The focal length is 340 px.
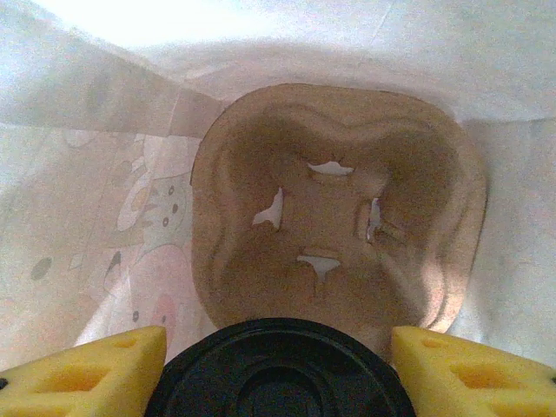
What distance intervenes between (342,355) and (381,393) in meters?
0.01

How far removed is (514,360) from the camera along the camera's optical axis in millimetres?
69

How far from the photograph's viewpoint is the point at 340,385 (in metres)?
0.07

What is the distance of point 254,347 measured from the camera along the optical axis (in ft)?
0.26

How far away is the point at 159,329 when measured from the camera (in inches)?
3.36

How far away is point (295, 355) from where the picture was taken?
0.08 metres

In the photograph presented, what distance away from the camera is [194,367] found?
0.256ft

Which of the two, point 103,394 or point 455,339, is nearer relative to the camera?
point 103,394

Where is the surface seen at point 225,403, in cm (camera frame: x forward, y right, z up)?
(7.3, -1.1, -4.1)

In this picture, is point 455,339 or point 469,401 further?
point 455,339

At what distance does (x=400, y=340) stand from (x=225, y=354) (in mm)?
42

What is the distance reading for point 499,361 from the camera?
0.07 m

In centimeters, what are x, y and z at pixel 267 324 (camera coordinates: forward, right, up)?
(8.1, -0.3, -2.7)

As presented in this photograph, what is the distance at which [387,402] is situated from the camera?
0.246ft

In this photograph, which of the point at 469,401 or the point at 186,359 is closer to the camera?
the point at 469,401

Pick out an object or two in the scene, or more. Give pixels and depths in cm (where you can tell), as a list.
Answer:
- takeout coffee (278,378): 7.7 cm
- brown cardboard carrier (340,217)
